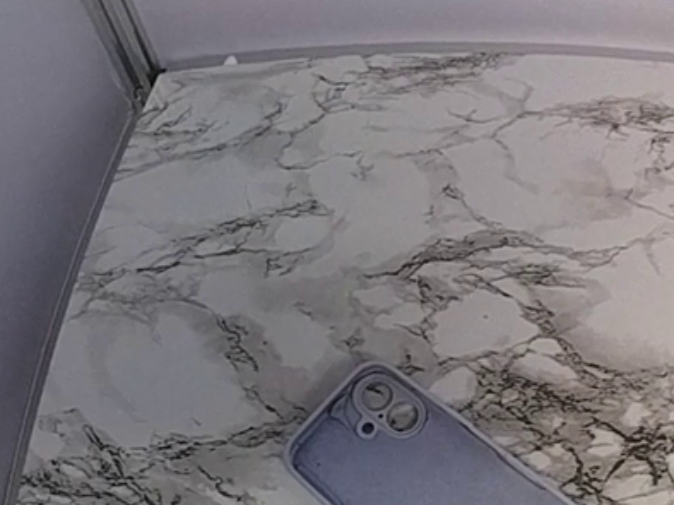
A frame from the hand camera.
- What distance is the spot at x=368, y=367 from the camera at in mm? Number only.
= 299
- How far is the spot at x=48, y=45 away from the spot at x=168, y=17 in mm? Number only.
= 115
- The spot at x=266, y=180 is how far from the camera in mm? Number only.
= 393
- Estimate how far from the lens the spot at x=124, y=223 is. [mm] Number only.
= 394
- The spot at x=168, y=17 closer than the spot at x=144, y=262? (yes/no)
= No
- Give me the depth of the spot at x=48, y=45. [mm] Number only.
= 416
